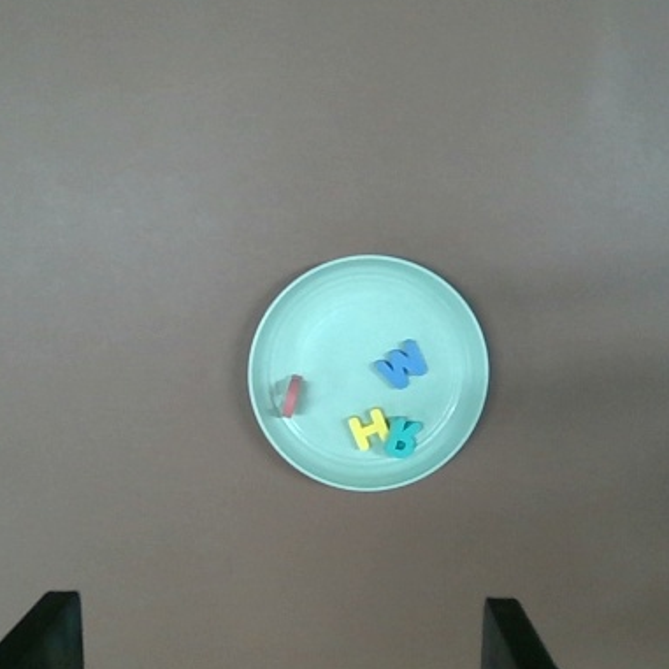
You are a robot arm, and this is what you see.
> Along the gripper frame's vertical axis, how far is the mint green plate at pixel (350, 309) from where the gripper points?
(A) down 8.0 cm (B) up 8.0 cm
(B) up 8.0 cm
> Is the gripper going to be short of the mint green plate even after moving 20 cm in the direction it points?
(A) No (B) Yes
(B) Yes
> Give me the side offset to the mint green plate, measured from the fingertips.
(A) left 2.9 cm (B) right 2.9 cm
(B) right 2.9 cm
